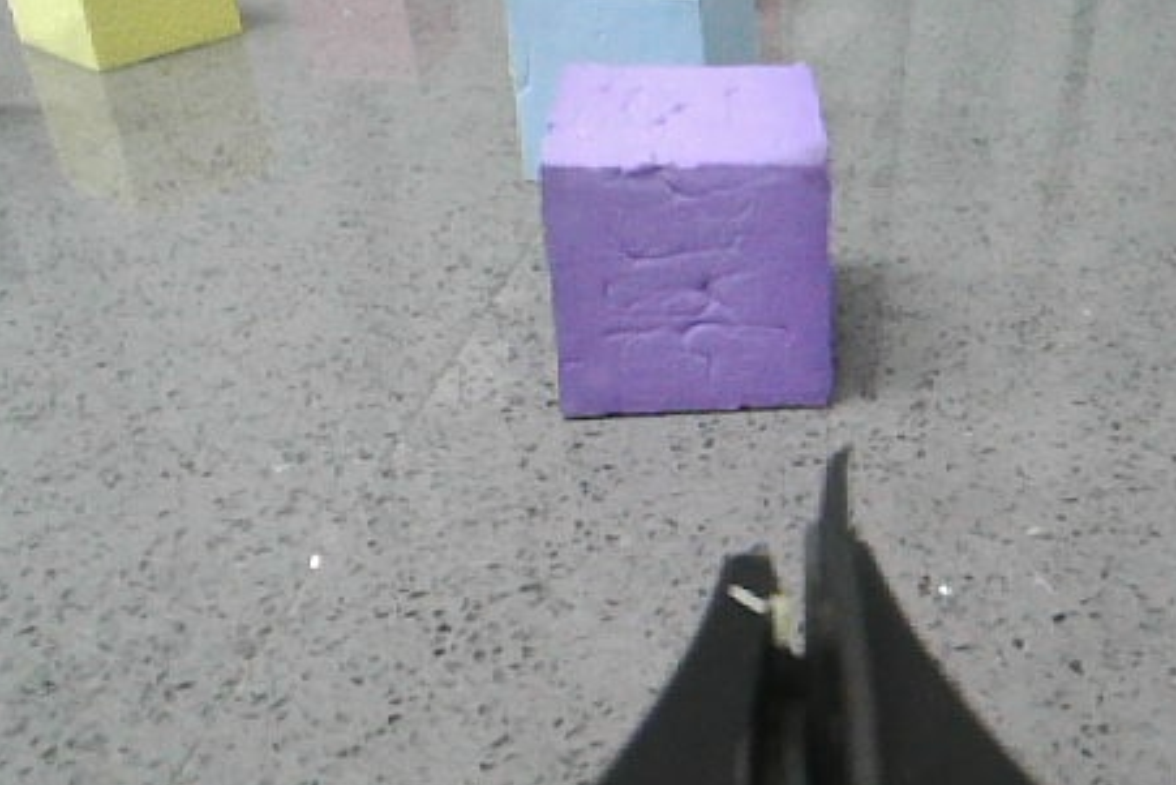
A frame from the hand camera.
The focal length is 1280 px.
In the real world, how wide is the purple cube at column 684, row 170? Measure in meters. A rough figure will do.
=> About 0.06 meters.
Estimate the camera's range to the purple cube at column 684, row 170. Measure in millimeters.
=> About 254 millimeters.
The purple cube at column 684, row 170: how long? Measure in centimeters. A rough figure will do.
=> About 8 centimeters.
